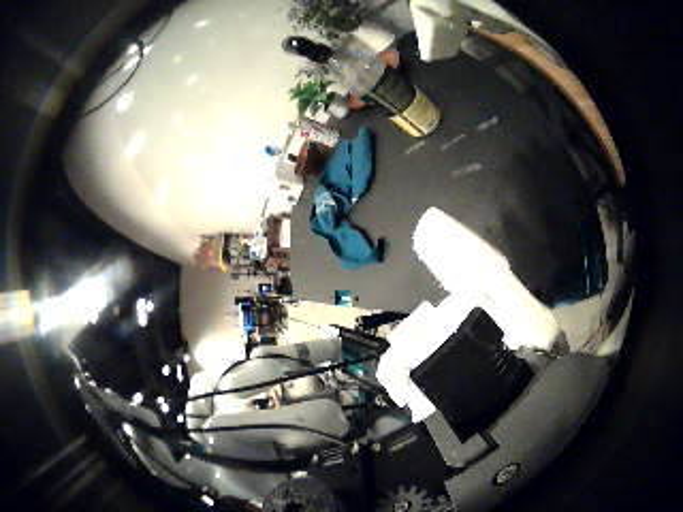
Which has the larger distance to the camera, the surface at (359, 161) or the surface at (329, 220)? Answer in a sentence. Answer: For the surface at (359, 161) versus the surface at (329, 220), the deeper object is the surface at (329, 220).
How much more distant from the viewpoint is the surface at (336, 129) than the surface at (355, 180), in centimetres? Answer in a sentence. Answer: In this image, the surface at (336, 129) is behind the surface at (355, 180) by roughly 18.2 cm.
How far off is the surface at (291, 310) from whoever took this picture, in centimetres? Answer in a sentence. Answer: Relative to the camera, the surface at (291, 310) sits at a depth of 366.9 cm.
